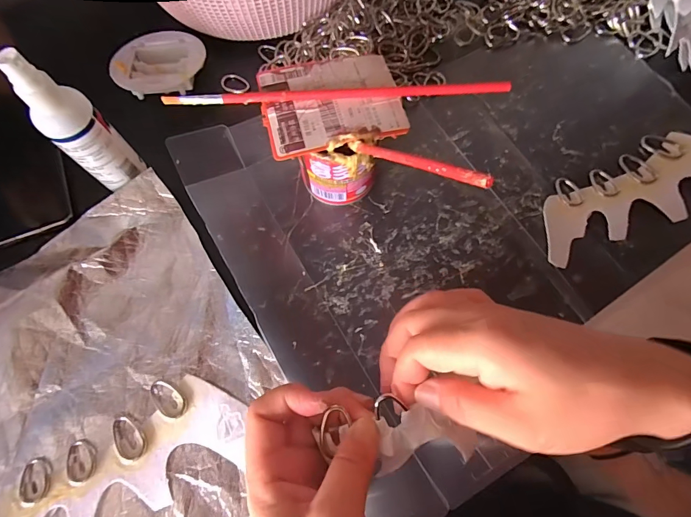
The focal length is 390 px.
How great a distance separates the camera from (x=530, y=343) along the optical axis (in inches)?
6.59

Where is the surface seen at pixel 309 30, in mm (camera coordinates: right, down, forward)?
(-35, -220, 383)

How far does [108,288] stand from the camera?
32.1cm

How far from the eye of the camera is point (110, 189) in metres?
0.343

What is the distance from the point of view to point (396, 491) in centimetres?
37.4

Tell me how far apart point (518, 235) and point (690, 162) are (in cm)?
16.8

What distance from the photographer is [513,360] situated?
0.550 feet

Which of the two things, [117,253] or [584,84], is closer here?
[117,253]

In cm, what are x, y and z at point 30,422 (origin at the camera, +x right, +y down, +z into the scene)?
(-23.2, 12.1, 28.6)

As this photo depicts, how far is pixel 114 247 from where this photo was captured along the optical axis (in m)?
0.328

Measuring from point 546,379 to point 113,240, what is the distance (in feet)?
1.087

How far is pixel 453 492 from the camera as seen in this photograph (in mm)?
257

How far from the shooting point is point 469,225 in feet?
1.084

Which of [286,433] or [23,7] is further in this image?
[23,7]

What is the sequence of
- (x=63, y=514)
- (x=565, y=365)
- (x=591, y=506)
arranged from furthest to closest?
1. (x=591, y=506)
2. (x=63, y=514)
3. (x=565, y=365)

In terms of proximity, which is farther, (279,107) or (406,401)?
(279,107)

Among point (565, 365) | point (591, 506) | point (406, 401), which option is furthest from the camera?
point (591, 506)

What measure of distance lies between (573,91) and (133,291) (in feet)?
1.431

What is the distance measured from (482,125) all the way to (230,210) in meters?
0.239

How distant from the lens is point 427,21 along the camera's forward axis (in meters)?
0.387

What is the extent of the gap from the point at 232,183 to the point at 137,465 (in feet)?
0.752

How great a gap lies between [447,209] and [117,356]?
11.49 inches

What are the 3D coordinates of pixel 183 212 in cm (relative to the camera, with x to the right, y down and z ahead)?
(-14.1, -4.0, 34.1)
